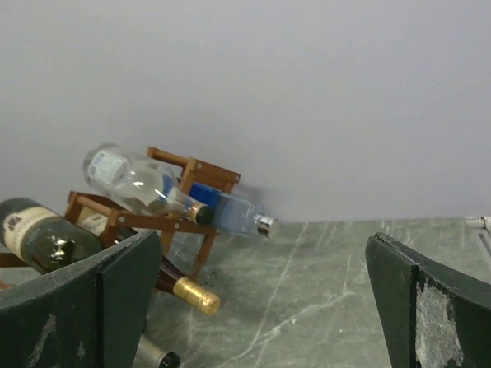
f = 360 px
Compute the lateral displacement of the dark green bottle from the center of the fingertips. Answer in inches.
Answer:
left: 10.8 in
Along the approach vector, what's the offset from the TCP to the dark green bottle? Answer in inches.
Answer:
~6.0 in
